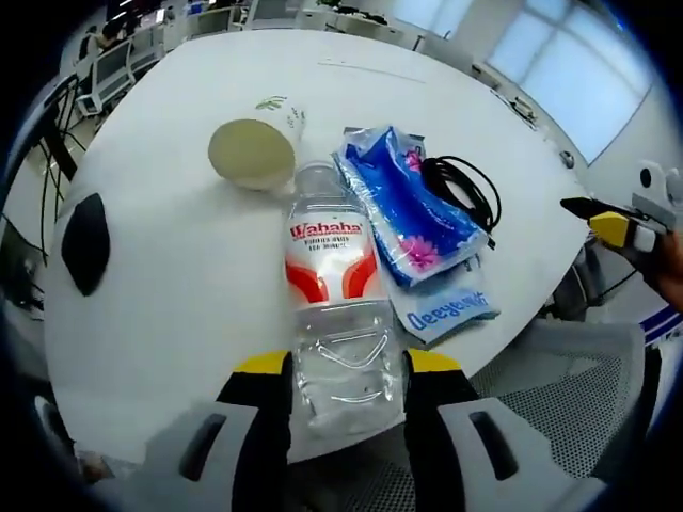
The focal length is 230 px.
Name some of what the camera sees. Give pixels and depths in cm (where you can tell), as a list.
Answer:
- round white table (181,277): 12.8 cm
- coiled black cable (464,187)
- beige paper cup (254,152): 13.9 cm
- flat pale-blue printed packet (450,309): 14.8 cm

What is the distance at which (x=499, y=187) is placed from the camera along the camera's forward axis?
29.8 centimetres

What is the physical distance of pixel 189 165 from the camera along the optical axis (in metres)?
0.168

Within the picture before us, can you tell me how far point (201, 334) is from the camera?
11.7 cm

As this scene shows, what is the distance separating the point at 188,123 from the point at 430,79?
2.193ft

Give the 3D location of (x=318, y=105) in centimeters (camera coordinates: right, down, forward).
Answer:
(-4.1, -20.4, 25.9)

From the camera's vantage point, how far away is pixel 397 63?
1.657 ft

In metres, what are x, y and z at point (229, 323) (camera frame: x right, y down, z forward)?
(-0.076, 0.045, 0.126)

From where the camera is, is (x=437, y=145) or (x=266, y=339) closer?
(x=266, y=339)

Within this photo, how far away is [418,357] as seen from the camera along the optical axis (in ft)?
0.299

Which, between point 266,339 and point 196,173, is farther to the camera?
point 196,173

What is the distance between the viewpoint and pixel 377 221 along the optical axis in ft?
0.537

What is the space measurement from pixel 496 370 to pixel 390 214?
18.9 centimetres

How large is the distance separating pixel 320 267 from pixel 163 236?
0.453 feet

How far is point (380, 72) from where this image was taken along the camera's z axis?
40.6 centimetres

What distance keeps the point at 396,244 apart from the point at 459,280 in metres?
0.071

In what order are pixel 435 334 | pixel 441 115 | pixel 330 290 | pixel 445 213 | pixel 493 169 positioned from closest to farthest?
1. pixel 330 290
2. pixel 435 334
3. pixel 445 213
4. pixel 493 169
5. pixel 441 115

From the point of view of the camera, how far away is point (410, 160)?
0.221 m
